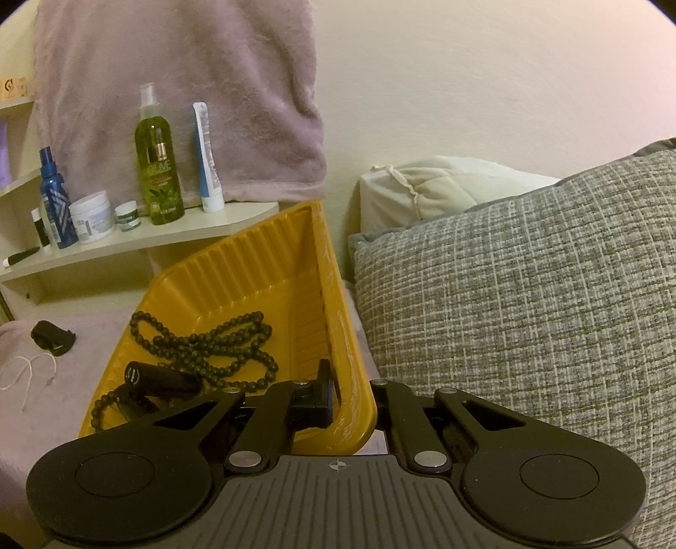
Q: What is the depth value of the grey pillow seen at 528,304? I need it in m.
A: 0.180 m.
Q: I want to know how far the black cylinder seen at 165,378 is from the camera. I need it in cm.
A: 17.9 cm.
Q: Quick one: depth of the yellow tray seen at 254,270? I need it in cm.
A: 29.0 cm.
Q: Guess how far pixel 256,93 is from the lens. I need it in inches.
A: 11.7 in.
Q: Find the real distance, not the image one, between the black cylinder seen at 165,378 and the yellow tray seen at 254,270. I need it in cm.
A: 13.9 cm.
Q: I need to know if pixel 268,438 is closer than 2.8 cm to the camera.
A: Nope.
